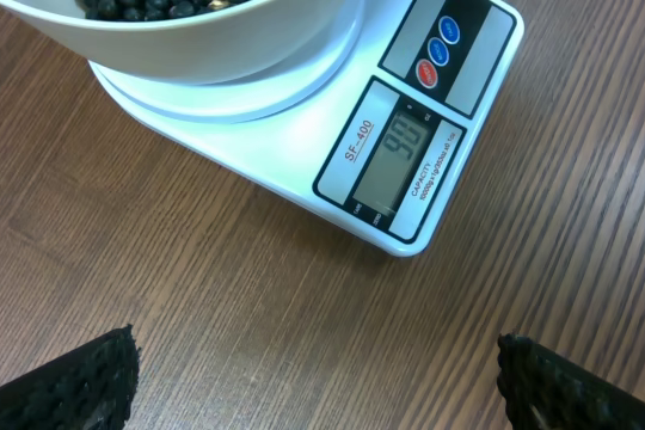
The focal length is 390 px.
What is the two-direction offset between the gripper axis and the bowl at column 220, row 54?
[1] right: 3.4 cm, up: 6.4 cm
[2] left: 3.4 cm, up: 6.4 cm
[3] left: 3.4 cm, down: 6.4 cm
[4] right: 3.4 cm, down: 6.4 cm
[2]
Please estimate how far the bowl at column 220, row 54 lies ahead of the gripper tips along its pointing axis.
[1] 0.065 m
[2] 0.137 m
[1]
